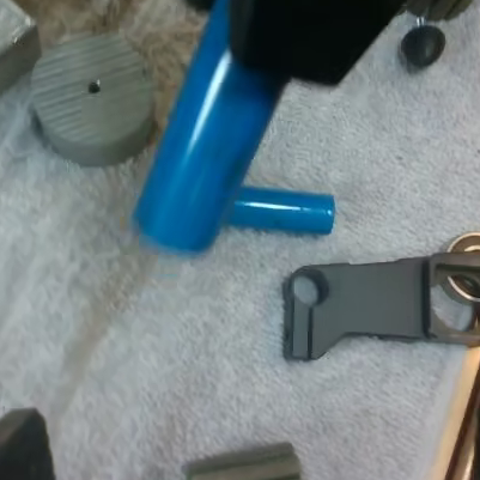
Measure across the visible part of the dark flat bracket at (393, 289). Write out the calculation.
True size ≈ 3.2 cm
Edge pixels: (391, 262), (397, 339)
Apparent size = √((397 - 391)² + (339 - 262)²) = 77 px
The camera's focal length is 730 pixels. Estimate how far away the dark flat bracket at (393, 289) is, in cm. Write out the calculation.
Depth = focal length · true size / apparent size = 730 · 3.2 / 77 = 30.3 cm
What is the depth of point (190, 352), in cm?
30.3
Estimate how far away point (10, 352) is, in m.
0.294
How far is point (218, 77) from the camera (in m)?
0.128
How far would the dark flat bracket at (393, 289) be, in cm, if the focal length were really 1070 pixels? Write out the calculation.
Depth = focal length · true size / apparent size = 1070 · 3.2 / 77 = 44.5 cm
